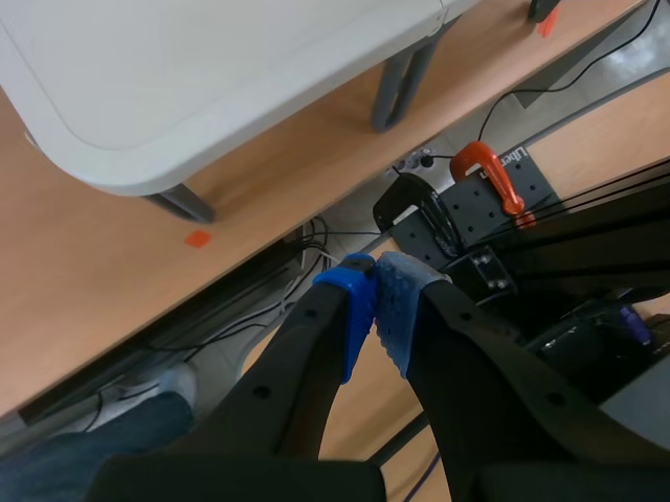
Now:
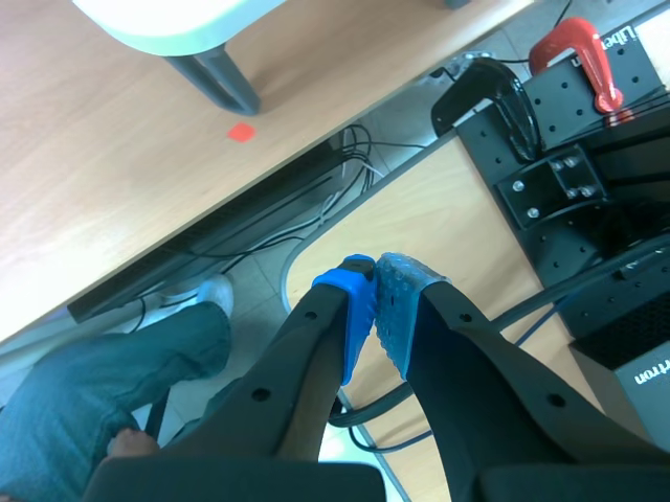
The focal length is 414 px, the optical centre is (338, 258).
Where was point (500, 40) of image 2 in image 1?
[441, 140]
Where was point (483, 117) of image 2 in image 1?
[411, 221]
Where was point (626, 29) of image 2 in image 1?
[520, 149]
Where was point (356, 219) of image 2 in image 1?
hidden
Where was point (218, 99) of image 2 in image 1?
[176, 214]
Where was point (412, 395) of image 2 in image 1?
hidden
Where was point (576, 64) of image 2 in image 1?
[484, 176]
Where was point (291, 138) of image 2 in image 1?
[244, 242]
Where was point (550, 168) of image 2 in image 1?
[471, 263]
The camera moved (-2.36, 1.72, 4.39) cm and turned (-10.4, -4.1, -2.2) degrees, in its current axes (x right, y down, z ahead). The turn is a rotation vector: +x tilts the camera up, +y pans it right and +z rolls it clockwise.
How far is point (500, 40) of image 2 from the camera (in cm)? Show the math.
Match in image 1: (441, 140)
Lens distortion: small
Corrected for the turn = (441, 140) rotated by (10.4, 4.1, 2.2) degrees = (488, 55)
Shift in y = 55 - 40 = 15 px
Pixels from centre = 55 - 258 = -203 px
Depth = (focal length * move down - pixels from centre * move ahead) / shift = (414 * 1.72 - (-203) * 4.39) / 15 = (712.08 - (-891.17)) / 15 = 1603.25 / 15 = 106.9 cm
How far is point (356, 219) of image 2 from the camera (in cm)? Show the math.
Match in image 1: hidden, so can't triangulate
Estimated depth: about 42.6 cm
